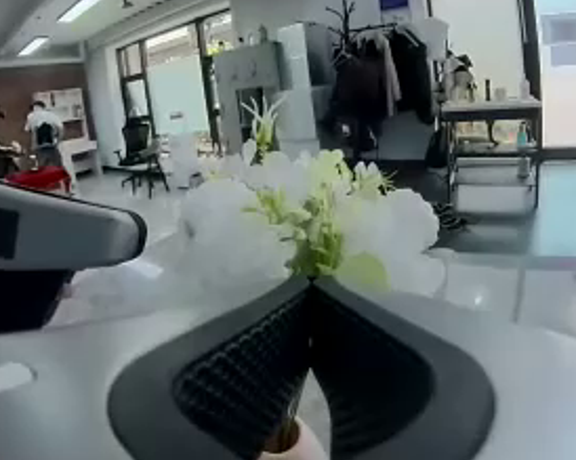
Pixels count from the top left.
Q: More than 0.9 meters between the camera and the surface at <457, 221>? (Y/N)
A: Y
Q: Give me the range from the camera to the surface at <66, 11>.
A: I'd estimate 2.59 meters.
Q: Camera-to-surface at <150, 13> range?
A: It's about 3.86 meters away.
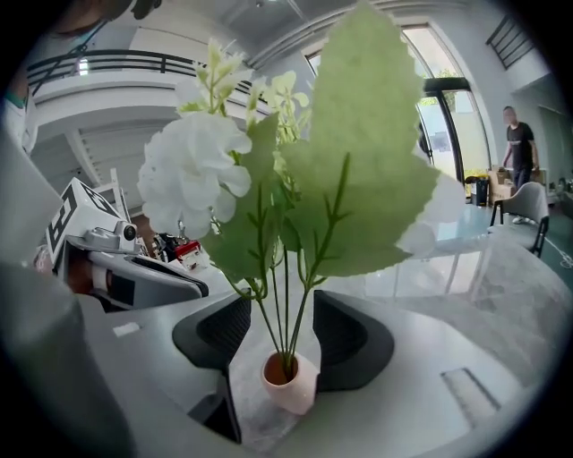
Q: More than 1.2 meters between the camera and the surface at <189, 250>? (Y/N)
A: Y
